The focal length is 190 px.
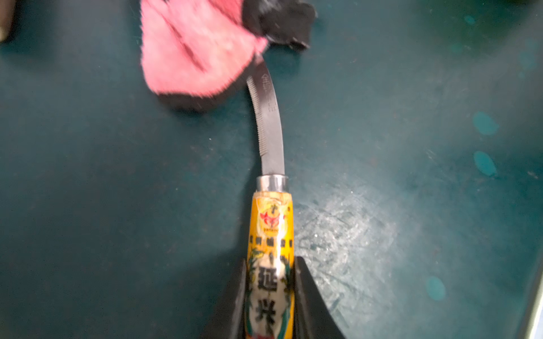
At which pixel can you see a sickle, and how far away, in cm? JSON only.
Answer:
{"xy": [270, 217], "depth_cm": 7.6}

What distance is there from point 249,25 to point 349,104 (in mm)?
74

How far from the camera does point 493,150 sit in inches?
5.00

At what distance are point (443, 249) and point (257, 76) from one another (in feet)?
0.456

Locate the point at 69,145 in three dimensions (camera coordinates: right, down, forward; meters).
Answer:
(-0.104, -0.009, 0.098)

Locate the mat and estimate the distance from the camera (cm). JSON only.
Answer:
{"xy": [347, 234], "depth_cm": 10.5}

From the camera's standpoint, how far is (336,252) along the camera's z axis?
102 mm

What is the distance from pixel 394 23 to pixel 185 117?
0.537 ft

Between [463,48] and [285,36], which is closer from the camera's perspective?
[285,36]

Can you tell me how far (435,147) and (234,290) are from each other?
143 mm

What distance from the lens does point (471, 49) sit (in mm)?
145

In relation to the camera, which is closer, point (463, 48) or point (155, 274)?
point (155, 274)

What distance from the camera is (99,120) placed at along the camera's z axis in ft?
0.336

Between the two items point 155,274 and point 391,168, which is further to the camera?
point 391,168

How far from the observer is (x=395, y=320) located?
98 millimetres

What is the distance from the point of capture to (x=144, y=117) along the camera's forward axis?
106mm

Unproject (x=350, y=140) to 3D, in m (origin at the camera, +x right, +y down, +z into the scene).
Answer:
(0.050, -0.014, 0.117)

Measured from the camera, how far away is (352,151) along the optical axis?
116 mm

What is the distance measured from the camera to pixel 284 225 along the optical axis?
76 mm
